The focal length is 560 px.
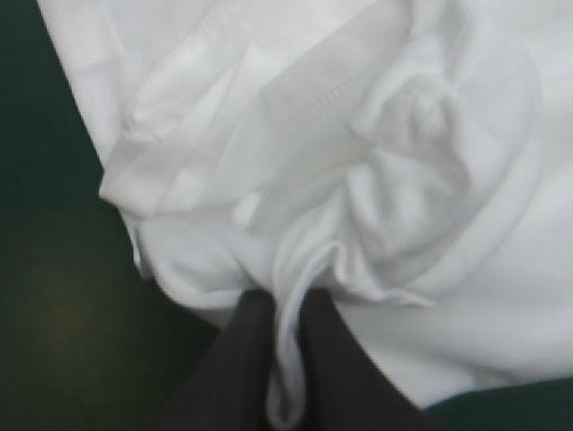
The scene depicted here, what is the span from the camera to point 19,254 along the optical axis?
0.223 meters

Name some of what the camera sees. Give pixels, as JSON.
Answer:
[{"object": "T-shirt", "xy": [379, 154]}]

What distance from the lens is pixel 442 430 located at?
71 millimetres

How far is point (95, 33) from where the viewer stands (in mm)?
201

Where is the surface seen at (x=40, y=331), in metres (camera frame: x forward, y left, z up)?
(0.226, 0.097, -0.045)

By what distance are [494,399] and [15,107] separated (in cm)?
21.6

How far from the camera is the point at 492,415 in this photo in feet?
0.731

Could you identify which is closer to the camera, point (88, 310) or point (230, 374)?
point (230, 374)

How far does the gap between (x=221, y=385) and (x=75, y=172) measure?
162 millimetres

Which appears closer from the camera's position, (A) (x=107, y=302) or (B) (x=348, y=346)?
(B) (x=348, y=346)

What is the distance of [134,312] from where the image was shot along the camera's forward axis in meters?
0.227

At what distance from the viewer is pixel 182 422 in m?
0.072

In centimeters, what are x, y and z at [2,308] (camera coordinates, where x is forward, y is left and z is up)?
(22.5, 11.1, -3.6)

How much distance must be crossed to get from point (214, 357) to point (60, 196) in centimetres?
15.6

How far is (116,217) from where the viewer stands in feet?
0.728

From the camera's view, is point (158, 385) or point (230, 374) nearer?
point (230, 374)

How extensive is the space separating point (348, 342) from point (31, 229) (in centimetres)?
17.0

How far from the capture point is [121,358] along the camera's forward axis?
228 mm
